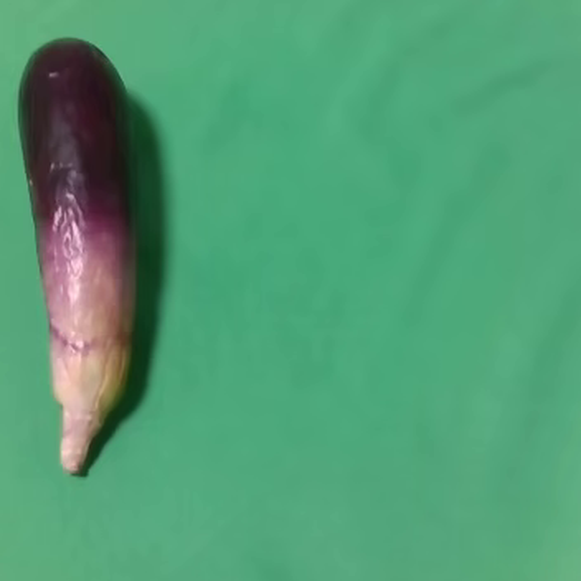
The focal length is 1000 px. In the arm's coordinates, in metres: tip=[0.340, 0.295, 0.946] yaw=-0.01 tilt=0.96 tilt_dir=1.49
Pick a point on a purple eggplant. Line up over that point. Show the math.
Purple eggplant: pixel (81, 236)
Going straight down, the gripper lands: below the picture
Gap right in the picture ≈ -0.055 m
Gap up in the picture ≈ 0.152 m
Picture right, in the arm's axes = (cos(yaw), sin(yaw)) = (cos(-0.01), sin(-0.01)) = (1.000, -0.010)
Picture up, in the arm's axes = (-sin(yaw), cos(yaw)) = (0.010, 1.000)
Move = gap right × picture right + gap up × picture up = -0.055 × (1.000, -0.010) + 0.152 × (0.010, 1.000) = (-0.053, 0.153) m
New position = tip + move = (0.340, 0.295) + (-0.053, 0.153) = (0.287, 0.448) m
Length of the move = √((-0.053)² + 0.153²) = 0.162 m
Lined up before the move (within 0.02 m)? 0.162 ≥ 0.02, so no
